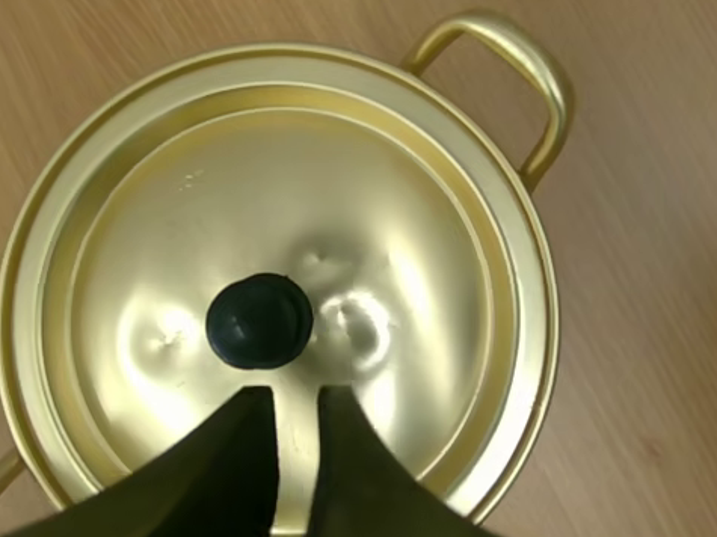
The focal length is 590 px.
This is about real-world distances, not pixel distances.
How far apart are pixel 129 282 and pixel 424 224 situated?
0.289ft

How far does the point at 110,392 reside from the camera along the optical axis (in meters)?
0.172

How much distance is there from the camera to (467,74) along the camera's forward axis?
249 mm

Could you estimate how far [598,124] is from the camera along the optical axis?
0.810ft

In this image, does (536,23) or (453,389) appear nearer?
(453,389)

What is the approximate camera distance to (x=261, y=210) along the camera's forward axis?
17.1cm

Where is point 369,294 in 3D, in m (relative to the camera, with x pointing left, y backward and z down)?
(-0.003, -0.165, 0.007)

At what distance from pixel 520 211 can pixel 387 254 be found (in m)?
0.039

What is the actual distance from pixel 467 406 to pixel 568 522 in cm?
11.1

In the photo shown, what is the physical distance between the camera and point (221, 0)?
25.3 centimetres

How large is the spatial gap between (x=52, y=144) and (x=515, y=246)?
0.662ft

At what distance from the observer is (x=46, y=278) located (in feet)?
0.575

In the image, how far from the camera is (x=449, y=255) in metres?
0.166

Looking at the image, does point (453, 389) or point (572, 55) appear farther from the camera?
point (572, 55)

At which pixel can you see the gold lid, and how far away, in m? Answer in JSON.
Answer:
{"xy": [320, 184], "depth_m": 0.171}

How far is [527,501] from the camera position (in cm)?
23.8

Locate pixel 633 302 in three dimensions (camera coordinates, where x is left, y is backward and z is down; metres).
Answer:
(-0.114, -0.242, 0.014)
